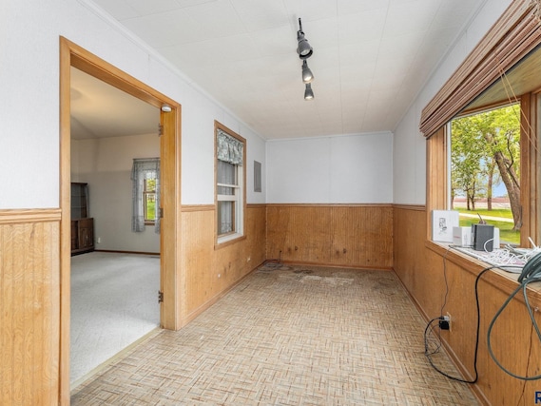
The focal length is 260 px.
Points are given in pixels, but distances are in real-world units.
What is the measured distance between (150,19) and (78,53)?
1.74 feet

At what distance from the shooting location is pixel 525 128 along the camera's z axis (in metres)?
1.97

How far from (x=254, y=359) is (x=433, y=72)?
9.75 ft

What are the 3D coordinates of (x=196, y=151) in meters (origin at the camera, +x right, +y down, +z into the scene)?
(-0.80, -0.55, 2.81)

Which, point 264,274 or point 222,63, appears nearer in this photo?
point 222,63

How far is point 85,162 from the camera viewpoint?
6.26m

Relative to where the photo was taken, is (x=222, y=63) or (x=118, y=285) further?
(x=118, y=285)

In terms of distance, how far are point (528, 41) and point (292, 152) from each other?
409cm

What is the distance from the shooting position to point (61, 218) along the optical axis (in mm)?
1492

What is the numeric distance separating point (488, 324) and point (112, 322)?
10.0 ft

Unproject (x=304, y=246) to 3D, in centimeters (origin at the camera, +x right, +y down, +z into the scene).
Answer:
(67, 85, 505)

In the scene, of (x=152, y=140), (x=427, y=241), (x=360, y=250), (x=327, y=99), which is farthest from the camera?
(x=152, y=140)

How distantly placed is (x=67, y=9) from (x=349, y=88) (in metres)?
2.44

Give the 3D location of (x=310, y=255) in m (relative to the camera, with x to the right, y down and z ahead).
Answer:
(0.78, 1.01, 5.02)

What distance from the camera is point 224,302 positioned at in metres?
3.14

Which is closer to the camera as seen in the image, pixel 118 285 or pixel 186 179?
pixel 186 179

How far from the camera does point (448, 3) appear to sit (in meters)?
1.60

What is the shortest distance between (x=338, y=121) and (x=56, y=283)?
3848mm

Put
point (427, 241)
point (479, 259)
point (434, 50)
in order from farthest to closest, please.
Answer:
point (427, 241) → point (434, 50) → point (479, 259)

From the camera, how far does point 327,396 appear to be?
1.63 m

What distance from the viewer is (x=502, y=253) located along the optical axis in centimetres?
174

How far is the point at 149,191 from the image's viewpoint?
588 cm

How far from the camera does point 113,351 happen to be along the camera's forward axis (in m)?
2.11
